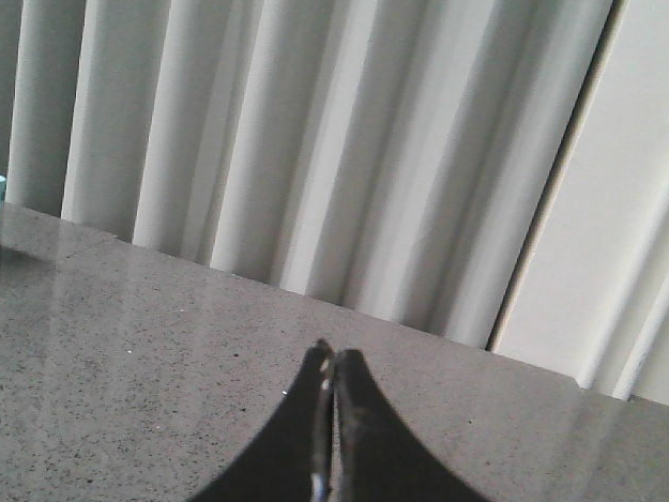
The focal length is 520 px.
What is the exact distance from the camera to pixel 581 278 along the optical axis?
2.244ft

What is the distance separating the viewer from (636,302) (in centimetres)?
66.5

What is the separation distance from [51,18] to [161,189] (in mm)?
279

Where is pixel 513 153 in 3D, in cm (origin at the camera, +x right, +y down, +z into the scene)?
(23.3, -12.7, 68.2)

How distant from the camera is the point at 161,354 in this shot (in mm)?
522

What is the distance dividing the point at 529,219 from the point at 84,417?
554mm

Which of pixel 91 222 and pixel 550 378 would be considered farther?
pixel 91 222

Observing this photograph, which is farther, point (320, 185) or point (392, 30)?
point (320, 185)

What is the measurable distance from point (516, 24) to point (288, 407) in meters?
0.68

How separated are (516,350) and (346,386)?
694 mm

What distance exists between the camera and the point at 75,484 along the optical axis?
1.163ft

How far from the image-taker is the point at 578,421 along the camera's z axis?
61.0 centimetres

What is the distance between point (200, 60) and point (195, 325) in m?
0.37

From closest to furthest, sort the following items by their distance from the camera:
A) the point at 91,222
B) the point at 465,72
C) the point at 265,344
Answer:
the point at 265,344
the point at 465,72
the point at 91,222

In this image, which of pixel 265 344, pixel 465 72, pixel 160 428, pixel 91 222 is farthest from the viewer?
pixel 91 222

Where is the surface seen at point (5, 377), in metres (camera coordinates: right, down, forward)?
(-0.268, 0.103, 0.434)

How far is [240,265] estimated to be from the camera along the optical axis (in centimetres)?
78.5

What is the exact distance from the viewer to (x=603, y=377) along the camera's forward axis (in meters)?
0.70

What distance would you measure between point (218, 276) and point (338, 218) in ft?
0.62

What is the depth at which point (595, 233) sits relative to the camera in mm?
666

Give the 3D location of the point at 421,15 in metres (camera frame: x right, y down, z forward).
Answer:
(0.111, -0.301, 0.668)

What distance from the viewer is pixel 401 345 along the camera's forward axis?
0.69 metres

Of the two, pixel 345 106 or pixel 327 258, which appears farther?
pixel 327 258
